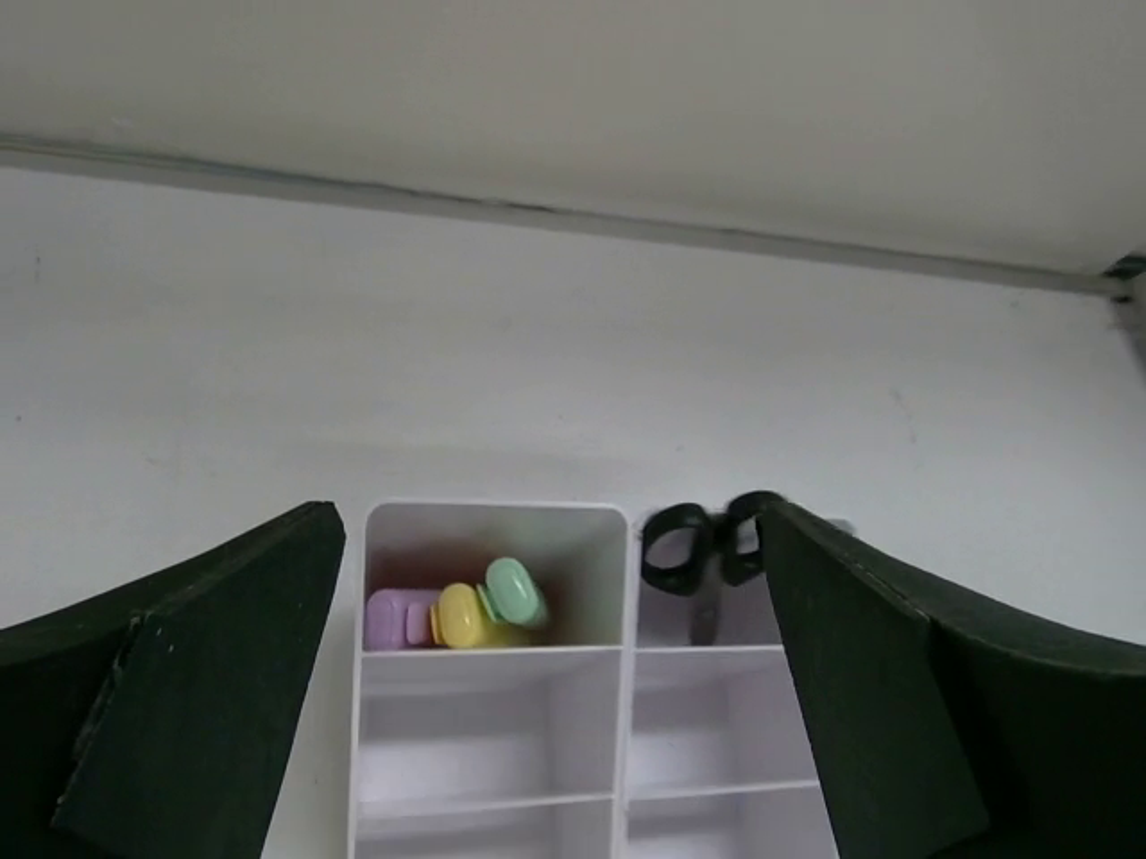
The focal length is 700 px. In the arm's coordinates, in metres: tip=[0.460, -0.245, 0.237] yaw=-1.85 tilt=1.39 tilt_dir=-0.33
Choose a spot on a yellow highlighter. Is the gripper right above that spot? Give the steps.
Yellow highlighter: pixel (459, 621)
Spot straight below the gripper: (477, 632)
Offset right in the picture ≈ -0.006 m
Offset up in the picture ≈ 0.003 m
Picture right, in the arm's axes = (cos(yaw), sin(yaw)) = (cos(-1.85), sin(-1.85)) = (-0.276, -0.961)
Picture up, in the arm's axes = (-sin(yaw), cos(yaw)) = (0.961, -0.276)
Move = offset right × picture right + offset up × picture up = -0.006 × (-0.276, -0.961) + 0.003 × (0.961, -0.276) = (0.005, 0.005) m
New position = tip + move = (0.460, -0.245) + (0.005, 0.005) = (0.465, -0.240) m
Length of the move = √(0.005² + 0.005²) = 0.007 m
Lined up (within 0.02 m)? 0.007 < 0.02, so yes
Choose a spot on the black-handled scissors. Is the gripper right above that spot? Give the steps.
Black-handled scissors: pixel (713, 535)
Spot straight below the gripper: (477, 632)
Offset right in the picture ≈ 0.084 m
Offset up in the picture ≈ 0.037 m
Picture right, in the arm's axes = (cos(yaw), sin(yaw)) = (cos(-1.85), sin(-1.85)) = (-0.276, -0.961)
Picture up, in the arm's axes = (-sin(yaw), cos(yaw)) = (0.961, -0.276)
Move = offset right × picture right + offset up × picture up = 0.084 × (-0.276, -0.961) + 0.037 × (0.961, -0.276) = (0.012, -0.091) m
New position = tip + move = (0.460, -0.245) + (0.012, -0.091) = (0.472, -0.336) m
Length of the move = √(0.012² + (-0.091)²) = 0.092 m
Lined up (within 0.02 m)? 0.092 ≥ 0.02, so no
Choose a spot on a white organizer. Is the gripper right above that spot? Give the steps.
White organizer: pixel (606, 741)
Spot straight below the gripper: (477, 632)
Offset right in the picture ≈ 0.054 m
Offset up in the picture ≈ -0.033 m
Picture right, in the arm's axes = (cos(yaw), sin(yaw)) = (cos(-1.85), sin(-1.85)) = (-0.276, -0.961)
Picture up, in the arm's axes = (-sin(yaw), cos(yaw)) = (0.961, -0.276)
Move = offset right × picture right + offset up × picture up = 0.054 × (-0.276, -0.961) + (-0.033) × (0.961, -0.276) = (-0.047, -0.043) m
New position = tip + move = (0.460, -0.245) + (-0.047, -0.043) = (0.413, -0.288) m
Length of the move = √((-0.047)² + (-0.043)²) = 0.064 m
Lined up (within 0.02 m)? 0.064 ≥ 0.02, so no
